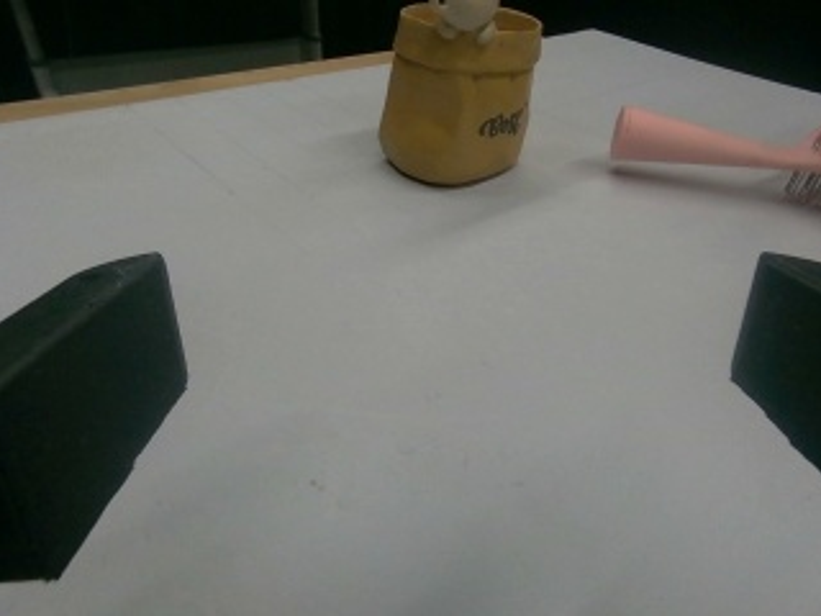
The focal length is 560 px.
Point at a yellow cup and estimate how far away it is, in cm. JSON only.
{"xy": [455, 114], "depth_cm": 27.7}
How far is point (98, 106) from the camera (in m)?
0.387
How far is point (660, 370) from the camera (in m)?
0.201
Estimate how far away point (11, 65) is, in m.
1.288
